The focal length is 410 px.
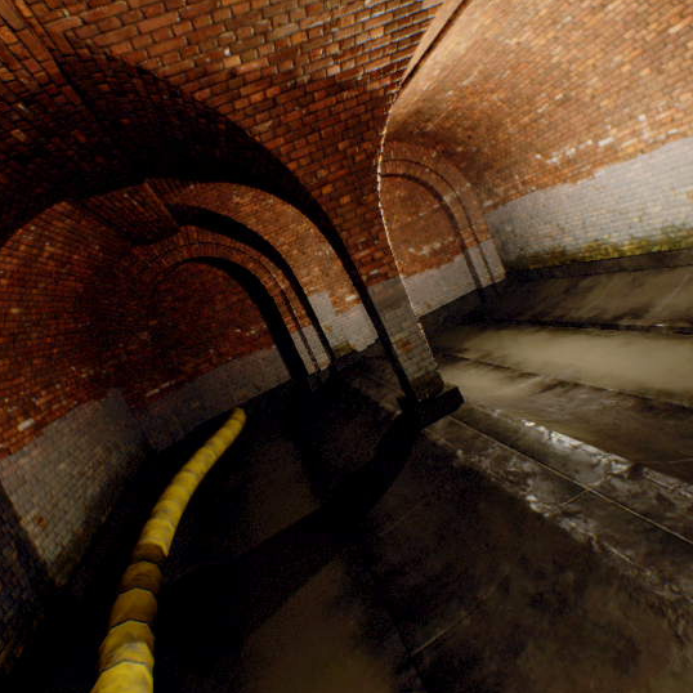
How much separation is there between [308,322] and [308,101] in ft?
19.8

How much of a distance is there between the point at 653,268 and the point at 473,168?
4.45 m

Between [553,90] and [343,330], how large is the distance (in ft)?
19.7

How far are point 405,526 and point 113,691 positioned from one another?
2.57 meters

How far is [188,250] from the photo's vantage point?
888 centimetres

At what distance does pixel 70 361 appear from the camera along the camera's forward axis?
6.84m

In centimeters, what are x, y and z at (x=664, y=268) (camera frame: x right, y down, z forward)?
(504, -128, 687)

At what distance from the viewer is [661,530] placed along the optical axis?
2.64m

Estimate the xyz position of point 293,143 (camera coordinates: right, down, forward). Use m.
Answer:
(-0.56, -2.10, 4.11)

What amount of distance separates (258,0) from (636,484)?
4.46 m

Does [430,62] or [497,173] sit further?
[497,173]

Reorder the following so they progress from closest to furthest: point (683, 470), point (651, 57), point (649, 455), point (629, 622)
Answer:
point (629, 622) < point (683, 470) < point (649, 455) < point (651, 57)

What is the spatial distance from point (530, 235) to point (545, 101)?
297 cm

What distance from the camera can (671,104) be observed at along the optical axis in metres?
5.76

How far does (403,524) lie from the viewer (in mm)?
4132

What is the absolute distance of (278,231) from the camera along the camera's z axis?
861 cm

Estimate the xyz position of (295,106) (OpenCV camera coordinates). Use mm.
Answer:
(-506, -2346, 3871)

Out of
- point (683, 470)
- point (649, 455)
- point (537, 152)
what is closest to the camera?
point (683, 470)

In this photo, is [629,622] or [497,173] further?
[497,173]

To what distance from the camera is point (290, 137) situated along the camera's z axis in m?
4.06

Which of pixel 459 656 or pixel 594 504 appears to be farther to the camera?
pixel 594 504

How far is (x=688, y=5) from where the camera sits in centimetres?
487

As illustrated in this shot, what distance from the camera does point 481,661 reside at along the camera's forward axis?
106 inches
